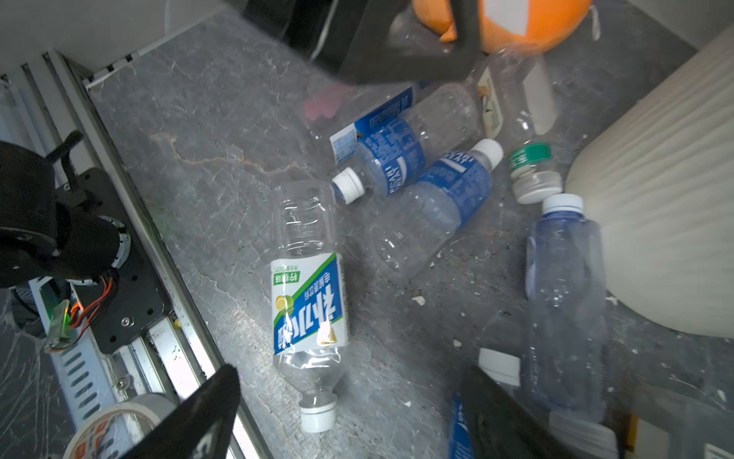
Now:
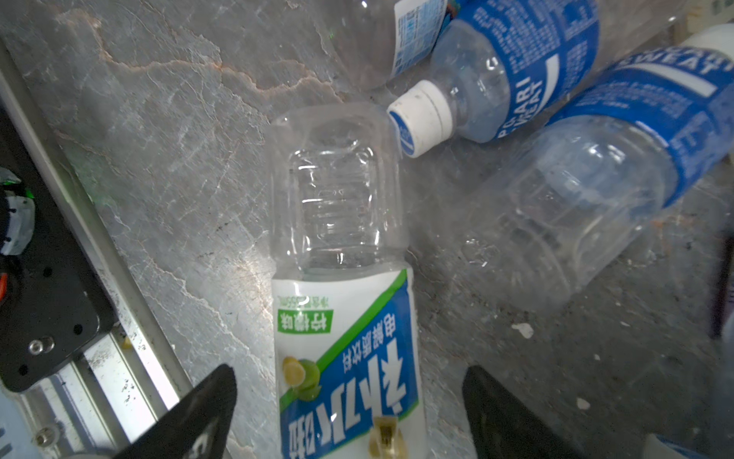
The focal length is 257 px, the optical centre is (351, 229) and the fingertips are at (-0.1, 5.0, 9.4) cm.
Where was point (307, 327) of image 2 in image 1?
[288, 280]
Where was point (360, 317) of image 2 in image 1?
[313, 274]
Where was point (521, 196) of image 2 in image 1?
[398, 221]
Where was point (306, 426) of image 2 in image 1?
[286, 329]
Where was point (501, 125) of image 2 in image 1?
[388, 186]
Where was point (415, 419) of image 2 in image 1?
[340, 324]
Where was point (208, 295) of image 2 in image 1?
[230, 289]
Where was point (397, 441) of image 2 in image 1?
[331, 334]
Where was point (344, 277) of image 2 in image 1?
[306, 256]
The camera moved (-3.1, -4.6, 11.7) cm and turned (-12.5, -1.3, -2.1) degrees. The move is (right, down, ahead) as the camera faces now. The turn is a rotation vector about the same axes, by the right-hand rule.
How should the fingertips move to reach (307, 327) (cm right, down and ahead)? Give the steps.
Match in image 1: (288, 280)
Lens distortion: small
Corrected for the turn = (288, 280) rotated by (12.5, 1.3, 2.1) degrees = (294, 221)
Parallax in y = 221 − 327 = -106 px
Pixels from centre = 221 − 229 = -8 px
Depth = (focal length × move down − pixels from centre × move ahead) ÷ parallax = (257 × (-4.6) − (-8) × 11.7) ÷ (-106) = (-1182.2 − (-93.6)) ÷ (-106) = -1088.6 ÷ (-106) = 10.3 cm
Right of the camera ≈ -1.7 cm
Down from the camera ≈ 3.7 cm
Offset = (right, down, depth) − fingertips = (-1.7, 3.7, 10.3) − (-0.1, 5.0, 9.4) = (-1.6, -1.3, 0.9) cm
Between the fingers? maybe
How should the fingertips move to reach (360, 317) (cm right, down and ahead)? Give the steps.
Match in image 1: (313, 274)
Lens distortion: small
Corrected for the turn = (313, 274) rotated by (12.5, 1.3, 2.1) degrees = (319, 216)
Parallax in y = 216 − 317 = -101 px
Pixels from centre = 216 − 229 = -13 px
Depth = (focal length × move down − pixels from centre × move ahead) ÷ parallax = (257 × (-4.6) − (-13) × 11.7) ÷ (-101) = (-1182.2 − (-152.1)) ÷ (-101) = -1030.1 ÷ (-101) = 10.2 cm
Right of the camera ≈ 0.4 cm
Down from the camera ≈ 3.3 cm
Offset = (right, down, depth) − fingertips = (0.4, 3.3, 10.2) − (-0.1, 5.0, 9.4) = (0.5, -1.7, 0.8) cm
Between the fingers? maybe
